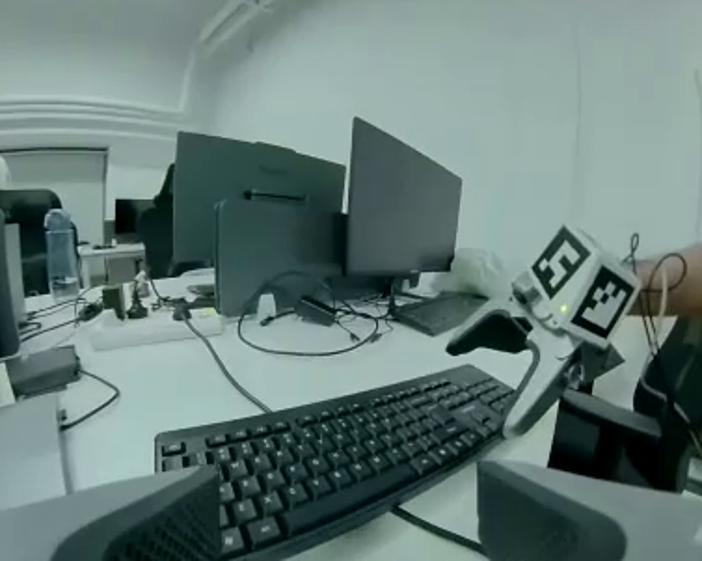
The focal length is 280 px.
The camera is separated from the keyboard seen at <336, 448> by 21.7 centimeters.
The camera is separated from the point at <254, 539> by 12.3 centimeters.
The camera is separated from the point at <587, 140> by 93.5 centimeters.
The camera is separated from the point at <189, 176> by 64.8 centimeters.
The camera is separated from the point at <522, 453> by 24.4 centimeters.
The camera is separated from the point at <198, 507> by 5.6 centimeters.
